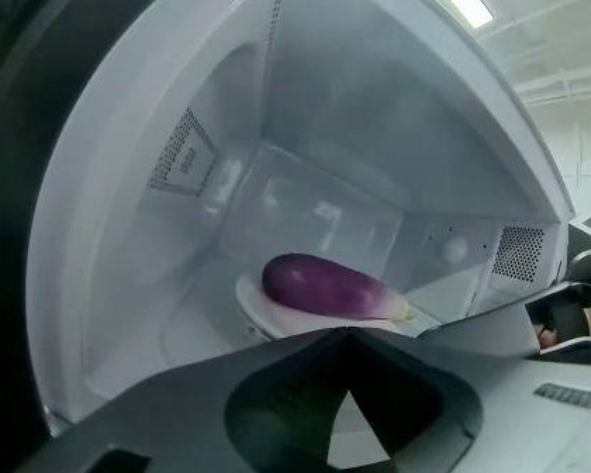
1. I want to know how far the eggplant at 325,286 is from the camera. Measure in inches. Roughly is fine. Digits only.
6
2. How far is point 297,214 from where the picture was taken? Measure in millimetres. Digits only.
336
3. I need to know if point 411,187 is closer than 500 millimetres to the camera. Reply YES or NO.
YES
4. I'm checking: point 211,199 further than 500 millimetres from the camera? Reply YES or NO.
NO
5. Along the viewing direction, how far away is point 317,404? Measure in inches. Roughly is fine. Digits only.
3
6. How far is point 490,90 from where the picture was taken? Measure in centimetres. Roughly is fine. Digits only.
7
